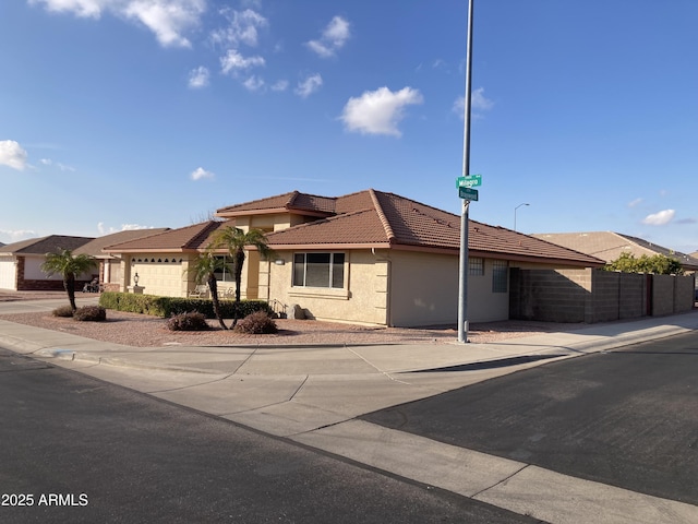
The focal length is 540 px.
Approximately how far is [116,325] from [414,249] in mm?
9923

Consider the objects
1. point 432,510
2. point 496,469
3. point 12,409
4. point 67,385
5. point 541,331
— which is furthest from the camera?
point 541,331

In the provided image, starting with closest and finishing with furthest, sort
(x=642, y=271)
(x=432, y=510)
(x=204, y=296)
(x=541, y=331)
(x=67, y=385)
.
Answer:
1. (x=432, y=510)
2. (x=67, y=385)
3. (x=541, y=331)
4. (x=204, y=296)
5. (x=642, y=271)

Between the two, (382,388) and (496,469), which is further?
(382,388)

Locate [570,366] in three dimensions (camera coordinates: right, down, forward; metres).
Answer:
(4.85, 2.28, 11.87)

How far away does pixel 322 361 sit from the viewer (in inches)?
447

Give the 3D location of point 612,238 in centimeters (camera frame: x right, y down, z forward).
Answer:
(2612, -233, 5381)

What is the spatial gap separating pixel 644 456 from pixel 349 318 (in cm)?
1268

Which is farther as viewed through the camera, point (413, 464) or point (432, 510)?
point (413, 464)

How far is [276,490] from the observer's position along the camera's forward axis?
4840mm

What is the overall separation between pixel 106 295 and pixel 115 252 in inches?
308

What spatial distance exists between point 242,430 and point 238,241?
30.7 feet

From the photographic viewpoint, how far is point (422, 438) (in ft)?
21.7

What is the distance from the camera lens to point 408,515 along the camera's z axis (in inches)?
174

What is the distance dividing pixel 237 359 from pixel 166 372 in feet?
5.16

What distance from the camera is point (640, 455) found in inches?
237

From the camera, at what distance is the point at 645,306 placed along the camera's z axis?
87.0 feet

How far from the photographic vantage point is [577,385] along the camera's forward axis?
31.9ft

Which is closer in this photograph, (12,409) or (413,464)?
(413,464)

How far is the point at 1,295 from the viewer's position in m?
33.5

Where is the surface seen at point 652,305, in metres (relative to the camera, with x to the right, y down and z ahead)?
(15.18, 2.15, 27.12)

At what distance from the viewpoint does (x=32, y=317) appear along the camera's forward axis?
66.2ft

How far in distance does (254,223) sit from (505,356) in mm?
15742
